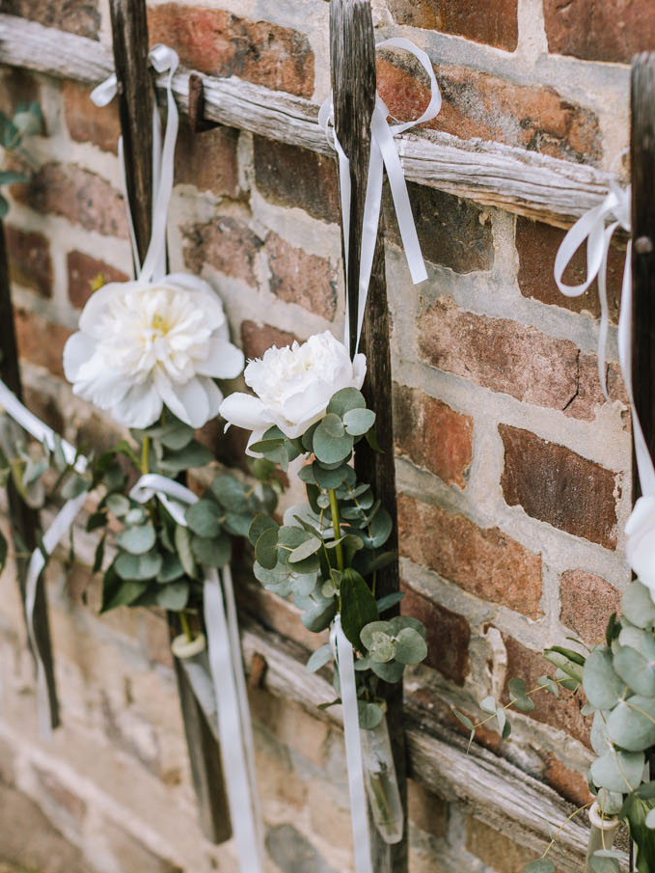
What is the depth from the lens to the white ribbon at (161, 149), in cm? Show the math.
Edge pixels: (152, 46), (150, 281)
True size parallel to the image plane ≈ 26.0 cm
Apparent size = √((152 − 150)² + (281 − 46)²) = 235 px
Focal length ≈ 1190 px
Distance = focal length × true size / apparent size = 1190 × 26.0 / 235 = 131.7 cm
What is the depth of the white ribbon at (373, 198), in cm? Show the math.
Edge pixels: (402, 38), (353, 351)
True size parallel to the image plane ≈ 28.3 cm
Apparent size = √((402 − 353)² + (351 − 38)²) = 317 px
Distance = focal length × true size / apparent size = 1190 × 28.3 / 317 = 106.2 cm
